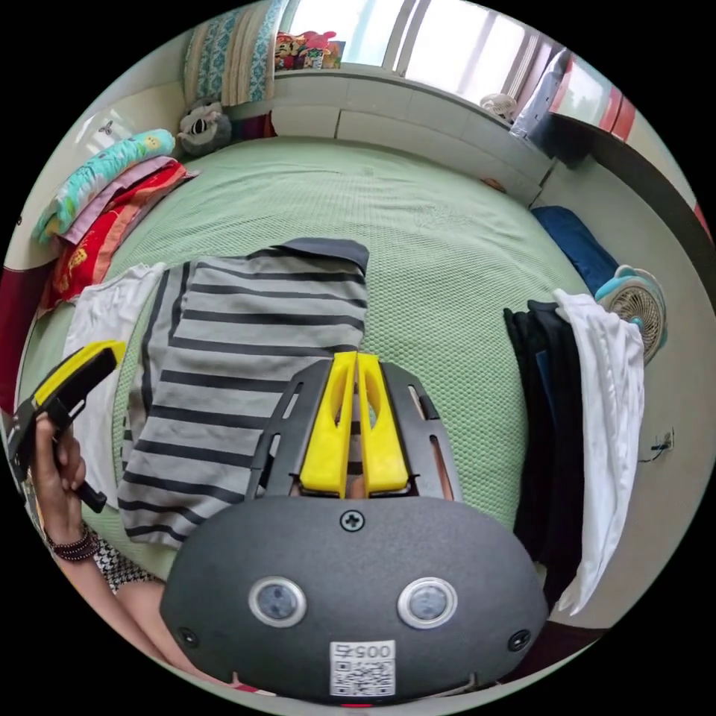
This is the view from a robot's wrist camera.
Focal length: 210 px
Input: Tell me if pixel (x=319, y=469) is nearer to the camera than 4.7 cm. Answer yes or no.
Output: no
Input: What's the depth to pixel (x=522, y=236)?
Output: Pixel (x=522, y=236) sits about 54.4 cm away.
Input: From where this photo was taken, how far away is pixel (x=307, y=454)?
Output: Its depth is about 6.8 cm.
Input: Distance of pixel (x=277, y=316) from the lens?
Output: I'd estimate 20.9 cm.
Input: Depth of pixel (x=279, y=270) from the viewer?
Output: It's 23.3 cm away.
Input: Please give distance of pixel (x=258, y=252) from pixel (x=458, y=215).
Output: It's about 57.4 cm.
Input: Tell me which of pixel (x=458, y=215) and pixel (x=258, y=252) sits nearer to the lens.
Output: Pixel (x=258, y=252), I think.
